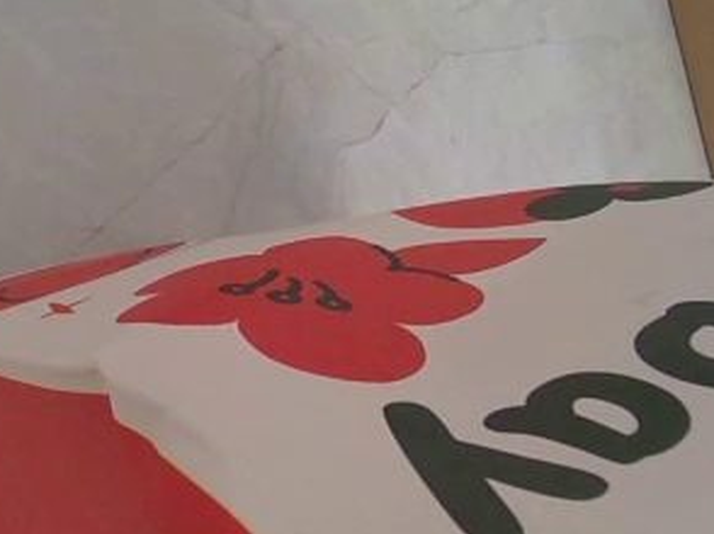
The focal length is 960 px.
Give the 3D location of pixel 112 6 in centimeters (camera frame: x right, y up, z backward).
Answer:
(-7.8, 8.4, -30.5)

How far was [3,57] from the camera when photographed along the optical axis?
28.2 centimetres

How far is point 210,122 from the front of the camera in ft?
1.081

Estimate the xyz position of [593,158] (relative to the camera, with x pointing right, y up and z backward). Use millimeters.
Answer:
(107, 49, -464)

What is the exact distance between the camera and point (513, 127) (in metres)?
0.429

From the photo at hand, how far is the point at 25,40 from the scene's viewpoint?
11.28 inches

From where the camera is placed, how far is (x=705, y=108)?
0.509 meters

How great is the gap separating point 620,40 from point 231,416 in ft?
1.387

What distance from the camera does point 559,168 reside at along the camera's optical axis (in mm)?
449

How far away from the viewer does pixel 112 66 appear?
1.002ft

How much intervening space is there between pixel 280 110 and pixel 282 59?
1.8 cm

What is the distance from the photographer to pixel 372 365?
4.01 inches

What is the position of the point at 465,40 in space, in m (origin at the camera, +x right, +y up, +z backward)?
(0.043, 0.092, -0.408)

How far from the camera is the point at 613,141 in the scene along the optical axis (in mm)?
473
